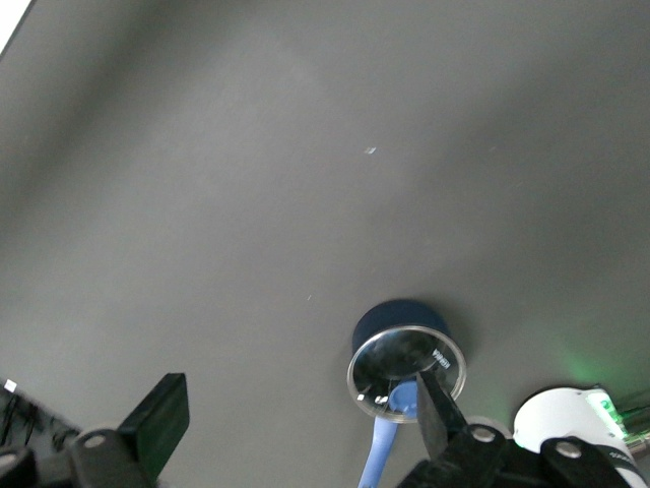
1. How far is pixel <621, 102> from where the picture was taken? In metres, please. Number only.
0.499
2. what's the real distance pixel <416, 207> to pixel <442, 431>
In metres, please. Number only.
0.468
3. Estimate, in the real 3D scene, the distance from pixel <621, 102> to pixel <271, 31>. In metres, please. Number only.
0.453
4. Need depth of pixel <537, 173> from the camera. In metres, please. Number only.
0.538
5. What's the depth to pixel <537, 184>? In metres, please. Number only.
0.543
6. Of pixel <416, 207> and pixel <442, 431>, which is a longer way from the camera?
pixel <416, 207>
7. Estimate how far from the lens pixel <271, 31> is. In metres, please. Number only.
0.487
